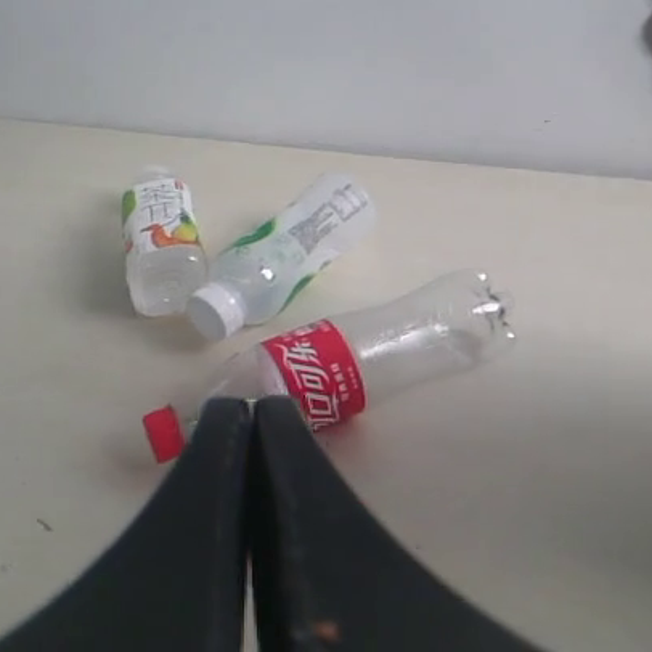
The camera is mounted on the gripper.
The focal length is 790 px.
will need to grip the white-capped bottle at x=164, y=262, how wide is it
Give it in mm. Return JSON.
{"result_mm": 56}

